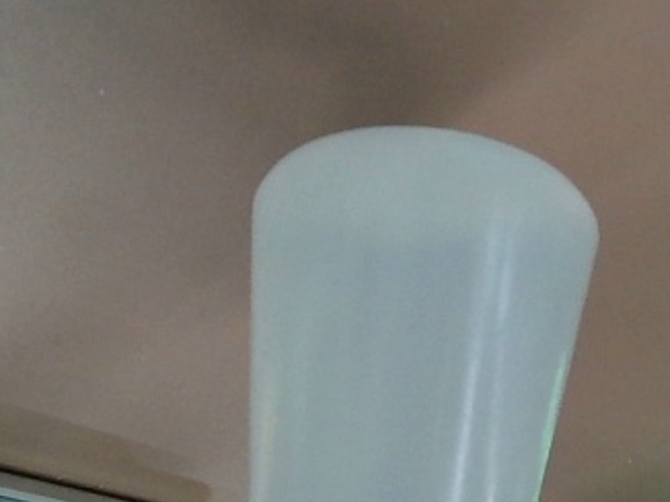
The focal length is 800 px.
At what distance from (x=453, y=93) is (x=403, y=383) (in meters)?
0.180

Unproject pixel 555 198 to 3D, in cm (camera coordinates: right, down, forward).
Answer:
(3.8, -0.9, 13.2)

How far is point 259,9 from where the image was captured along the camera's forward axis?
256 millimetres

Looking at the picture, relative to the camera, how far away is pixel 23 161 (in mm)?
312

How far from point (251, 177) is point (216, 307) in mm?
94

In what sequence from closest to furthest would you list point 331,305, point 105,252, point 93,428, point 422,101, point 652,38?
point 331,305, point 652,38, point 422,101, point 105,252, point 93,428

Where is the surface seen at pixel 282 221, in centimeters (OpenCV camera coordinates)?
(-0.9, -0.5, 14.0)

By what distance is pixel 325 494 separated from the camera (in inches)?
4.77

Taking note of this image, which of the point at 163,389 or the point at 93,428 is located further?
the point at 93,428

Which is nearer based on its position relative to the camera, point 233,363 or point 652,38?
point 652,38

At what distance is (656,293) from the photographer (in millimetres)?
376

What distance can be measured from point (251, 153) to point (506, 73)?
10.0 centimetres

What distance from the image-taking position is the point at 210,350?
420 mm

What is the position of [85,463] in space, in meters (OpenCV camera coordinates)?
(-0.157, 0.135, 0.530)

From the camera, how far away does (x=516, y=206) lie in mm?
127

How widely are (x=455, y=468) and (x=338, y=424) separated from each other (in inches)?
0.74

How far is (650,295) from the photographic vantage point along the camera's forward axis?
376 millimetres

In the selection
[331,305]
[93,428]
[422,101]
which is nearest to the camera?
[331,305]

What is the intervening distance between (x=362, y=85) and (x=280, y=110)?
1.24 inches

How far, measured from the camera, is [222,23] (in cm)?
26.1

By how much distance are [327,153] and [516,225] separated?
36 millimetres

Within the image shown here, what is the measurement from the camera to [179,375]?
1.441ft

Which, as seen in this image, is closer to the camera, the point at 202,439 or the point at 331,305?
the point at 331,305
